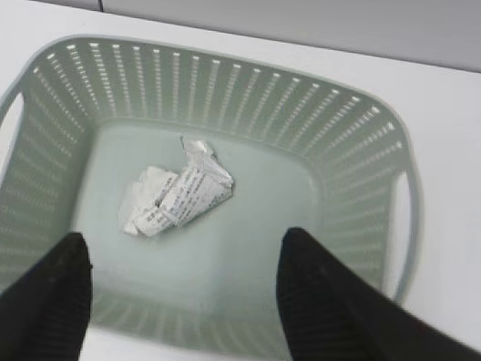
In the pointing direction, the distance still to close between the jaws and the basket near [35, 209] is 12.7cm.
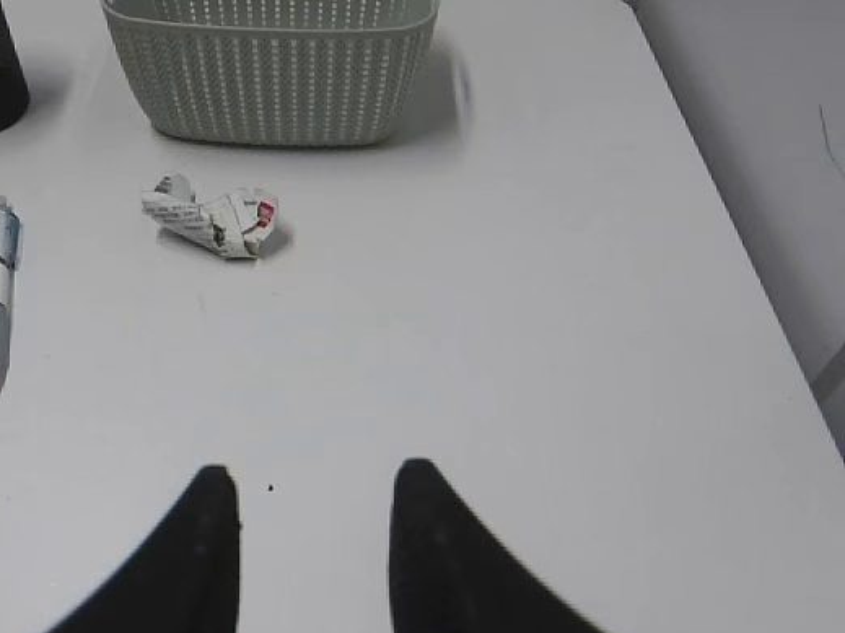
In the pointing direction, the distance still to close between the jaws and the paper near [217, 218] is 33.5cm.
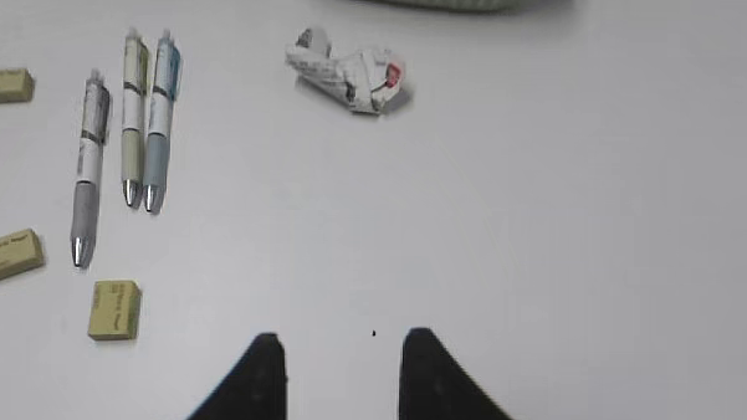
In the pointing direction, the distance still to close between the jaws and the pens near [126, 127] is 27.7cm.
